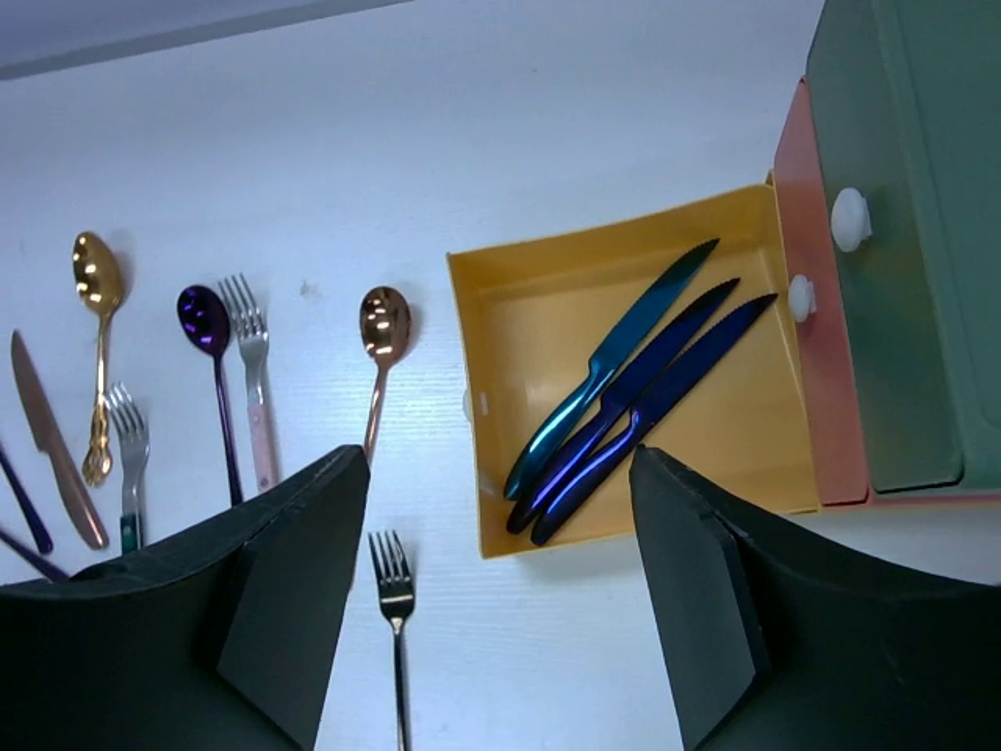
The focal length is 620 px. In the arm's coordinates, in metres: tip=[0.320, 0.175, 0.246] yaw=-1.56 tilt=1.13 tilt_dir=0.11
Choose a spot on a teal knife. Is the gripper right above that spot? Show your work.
Teal knife: pixel (654, 301)
Spot straight below the gripper: (583, 507)
Gap right in the picture: about 0.051 m
Gap up in the picture: about 0.130 m
Picture right, in the arm's axes = (cos(yaw), sin(yaw)) = (cos(-1.56), sin(-1.56)) = (0.011, -1.000)
Picture up, in the arm's axes = (-sin(yaw), cos(yaw)) = (1.000, 0.011)
Move = gap right * picture right + gap up * picture up = 0.051 * (0.011, -1.000) + 0.130 * (1.000, 0.011) = (0.131, -0.050) m
Goal = tip + move = (0.320, 0.175) + (0.131, -0.050) = (0.451, 0.125) m
Distance to move = sqrt(0.131^2 + (-0.050)^2) = 0.140 m
Lined up (within 0.02 m)? 0.140 >= 0.02, so no
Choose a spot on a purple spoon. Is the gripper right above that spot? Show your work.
Purple spoon: pixel (204, 316)
Spot straight below the gripper: (583, 507)
Gap right in the picture: about -0.274 m
Gap up in the picture: about 0.141 m
Picture right, in the arm's axes = (cos(yaw), sin(yaw)) = (cos(-1.56), sin(-1.56)) = (0.011, -1.000)
Picture up, in the arm's axes = (-sin(yaw), cos(yaw)) = (1.000, 0.011)
Move = gap right * picture right + gap up * picture up = -0.274 * (0.011, -1.000) + 0.141 * (1.000, 0.011) = (0.138, 0.276) m
Goal = tip + move = (0.320, 0.175) + (0.138, 0.276) = (0.458, 0.451) m
Distance to move = sqrt(0.138^2 + 0.276^2) = 0.309 m
Lined up (within 0.02 m)? 0.309 >= 0.02, so no
